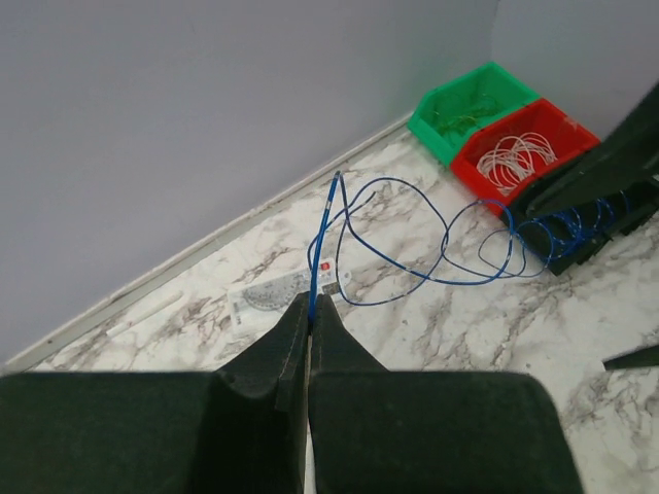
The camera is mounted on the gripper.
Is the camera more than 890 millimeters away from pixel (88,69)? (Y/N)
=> N
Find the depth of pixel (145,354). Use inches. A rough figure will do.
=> 23 inches
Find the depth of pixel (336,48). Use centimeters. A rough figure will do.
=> 58 centimeters
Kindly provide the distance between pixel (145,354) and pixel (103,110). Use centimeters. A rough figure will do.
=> 34 centimeters
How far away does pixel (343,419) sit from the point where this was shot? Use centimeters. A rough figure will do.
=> 3 centimeters
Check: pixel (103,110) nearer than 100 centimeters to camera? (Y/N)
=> Y
